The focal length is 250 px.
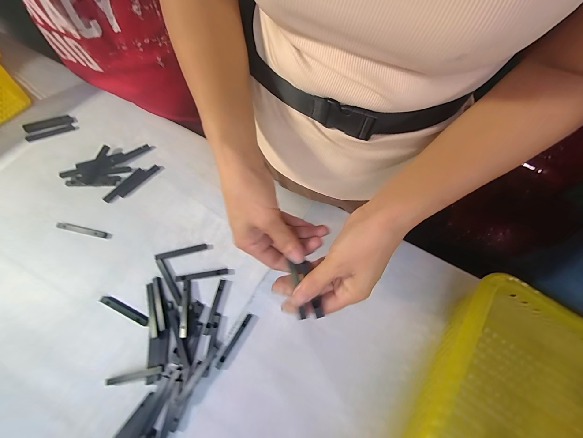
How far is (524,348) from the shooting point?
354 mm

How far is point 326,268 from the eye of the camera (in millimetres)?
219

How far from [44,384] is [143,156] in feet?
1.139

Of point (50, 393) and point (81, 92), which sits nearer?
point (50, 393)

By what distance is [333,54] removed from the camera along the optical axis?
0.209 meters

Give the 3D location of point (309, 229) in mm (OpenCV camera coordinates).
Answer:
(19, 11, 264)

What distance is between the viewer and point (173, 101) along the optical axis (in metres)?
0.438

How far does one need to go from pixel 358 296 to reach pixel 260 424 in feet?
0.770

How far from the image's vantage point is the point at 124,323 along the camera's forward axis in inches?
14.00

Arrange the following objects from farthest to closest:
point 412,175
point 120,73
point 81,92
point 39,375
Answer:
point 81,92 > point 120,73 > point 39,375 > point 412,175

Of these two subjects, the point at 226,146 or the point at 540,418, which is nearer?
the point at 226,146

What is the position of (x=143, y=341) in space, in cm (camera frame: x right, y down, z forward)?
(-20.1, 16.7, 34.2)

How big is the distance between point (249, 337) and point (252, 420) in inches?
3.81

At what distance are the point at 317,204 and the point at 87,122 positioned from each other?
1.475ft

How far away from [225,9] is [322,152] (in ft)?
0.566

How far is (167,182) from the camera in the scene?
433 mm

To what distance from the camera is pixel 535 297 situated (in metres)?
0.298

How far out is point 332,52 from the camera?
207 millimetres

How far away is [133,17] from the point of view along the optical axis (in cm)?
34.1

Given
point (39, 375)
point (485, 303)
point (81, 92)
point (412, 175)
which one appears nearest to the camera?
point (412, 175)

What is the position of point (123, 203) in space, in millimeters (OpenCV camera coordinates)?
(-278, -26, 416)

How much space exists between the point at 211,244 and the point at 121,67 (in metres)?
0.303

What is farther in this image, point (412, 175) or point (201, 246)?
point (201, 246)
